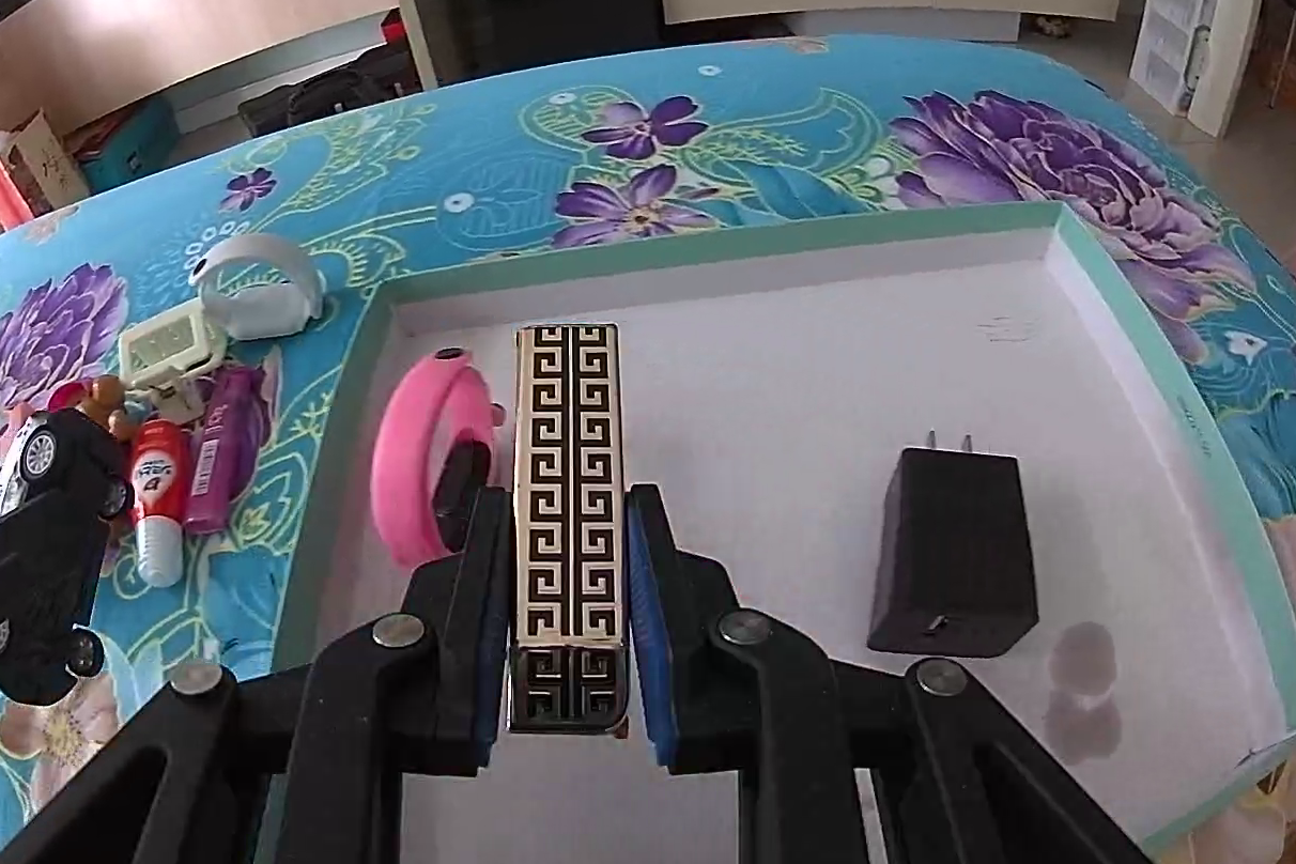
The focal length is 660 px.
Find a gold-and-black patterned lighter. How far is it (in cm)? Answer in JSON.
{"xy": [571, 555], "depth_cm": 10.5}
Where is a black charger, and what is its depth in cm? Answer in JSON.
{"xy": [957, 584], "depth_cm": 13.0}
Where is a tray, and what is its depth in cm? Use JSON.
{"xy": [785, 357], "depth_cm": 22.4}
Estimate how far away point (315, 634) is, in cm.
17.0
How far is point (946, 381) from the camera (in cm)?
20.2
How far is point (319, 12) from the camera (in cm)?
127.7
